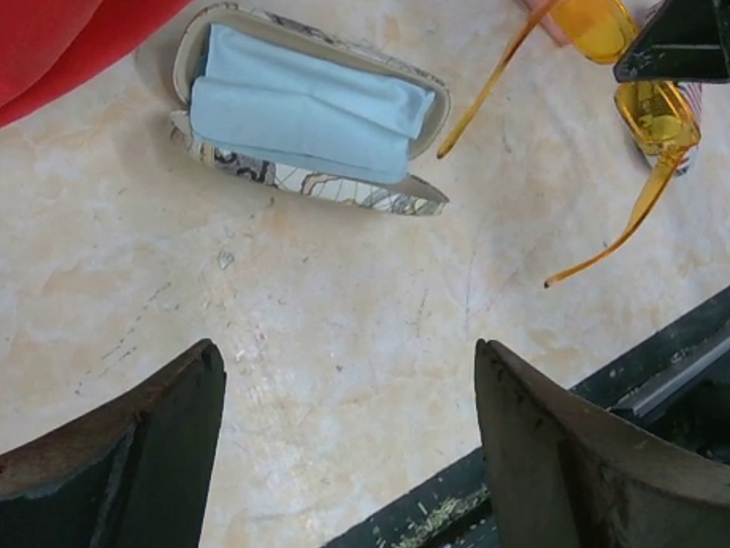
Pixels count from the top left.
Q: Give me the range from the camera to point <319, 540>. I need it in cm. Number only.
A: 34
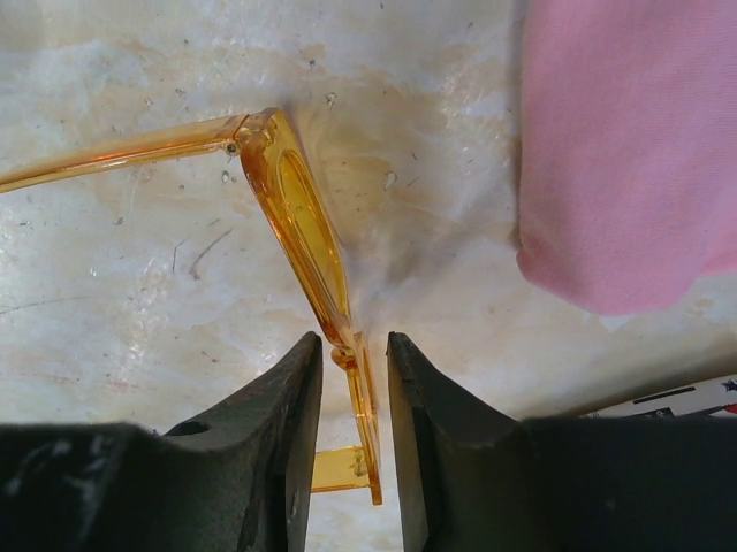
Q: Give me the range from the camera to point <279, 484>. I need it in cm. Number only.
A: 7
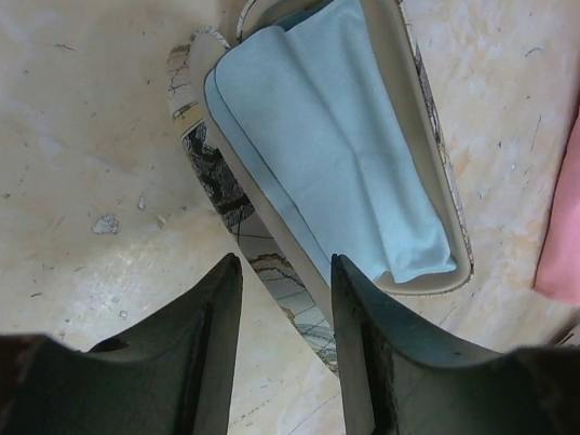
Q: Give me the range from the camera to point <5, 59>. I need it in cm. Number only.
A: 12
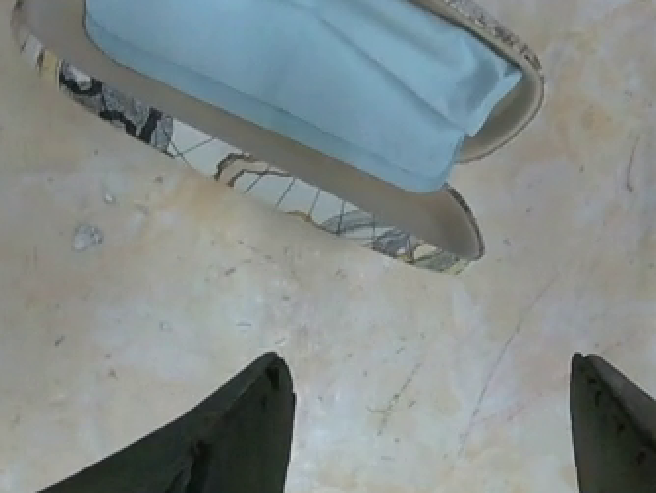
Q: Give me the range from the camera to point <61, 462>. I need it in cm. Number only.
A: 26
